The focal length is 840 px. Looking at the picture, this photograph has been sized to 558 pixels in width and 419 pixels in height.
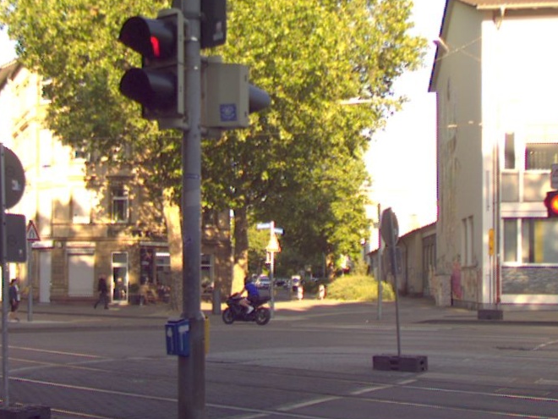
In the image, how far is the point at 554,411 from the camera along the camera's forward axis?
31.9 ft

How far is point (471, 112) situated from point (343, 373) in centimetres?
2629

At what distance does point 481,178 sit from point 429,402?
26.3 metres

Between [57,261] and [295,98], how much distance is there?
20425 millimetres

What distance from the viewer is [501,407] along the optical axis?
996 cm

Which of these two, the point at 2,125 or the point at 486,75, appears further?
the point at 2,125

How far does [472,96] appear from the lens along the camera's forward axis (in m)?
37.9

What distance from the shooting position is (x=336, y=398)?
10.7 m

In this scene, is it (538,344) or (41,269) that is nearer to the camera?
(538,344)

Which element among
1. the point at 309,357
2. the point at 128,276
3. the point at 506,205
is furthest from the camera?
the point at 128,276

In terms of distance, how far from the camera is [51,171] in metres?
48.3

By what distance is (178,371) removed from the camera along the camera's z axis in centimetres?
1396

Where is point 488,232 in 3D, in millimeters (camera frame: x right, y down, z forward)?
(7224, 817, 30227)

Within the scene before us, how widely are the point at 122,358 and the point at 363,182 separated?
2557 inches

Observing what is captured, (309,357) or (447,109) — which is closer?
(309,357)

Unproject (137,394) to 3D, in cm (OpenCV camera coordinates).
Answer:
(-187, 237, 1090)

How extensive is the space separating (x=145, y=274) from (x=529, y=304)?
887 inches

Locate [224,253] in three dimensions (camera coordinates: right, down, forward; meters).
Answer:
(-3.57, 2.75, 53.69)

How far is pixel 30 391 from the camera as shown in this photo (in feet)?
36.3

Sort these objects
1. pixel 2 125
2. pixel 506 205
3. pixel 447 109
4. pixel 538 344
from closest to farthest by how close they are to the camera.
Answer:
1. pixel 538 344
2. pixel 506 205
3. pixel 447 109
4. pixel 2 125

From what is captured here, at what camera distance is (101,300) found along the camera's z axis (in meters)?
43.2

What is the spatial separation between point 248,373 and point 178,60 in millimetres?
9913

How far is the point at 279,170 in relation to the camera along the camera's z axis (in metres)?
40.8
